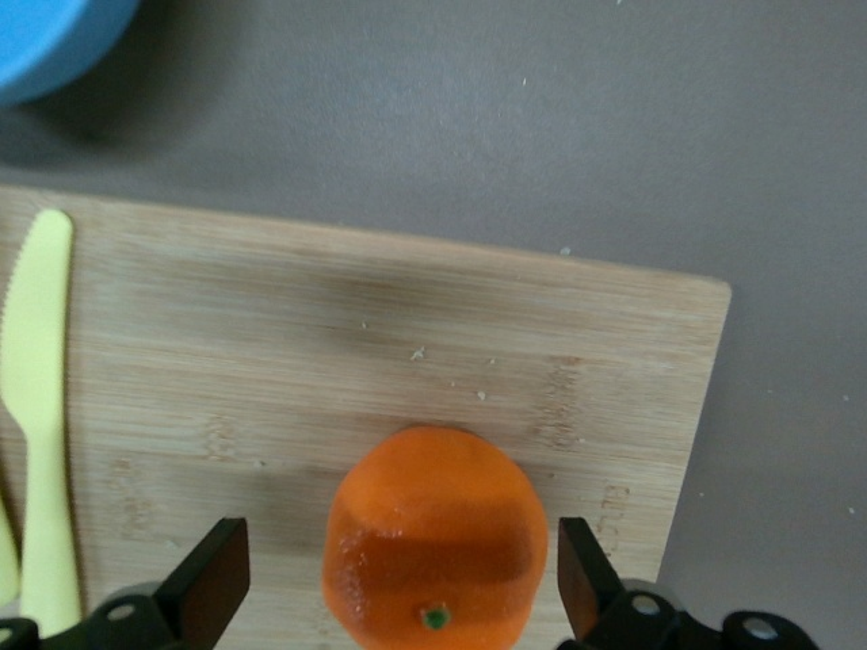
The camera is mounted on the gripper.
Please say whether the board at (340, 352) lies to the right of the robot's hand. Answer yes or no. No
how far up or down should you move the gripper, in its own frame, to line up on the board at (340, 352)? 2.1 in up
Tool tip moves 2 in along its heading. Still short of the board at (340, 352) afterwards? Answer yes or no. No
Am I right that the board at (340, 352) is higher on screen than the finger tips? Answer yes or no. Yes
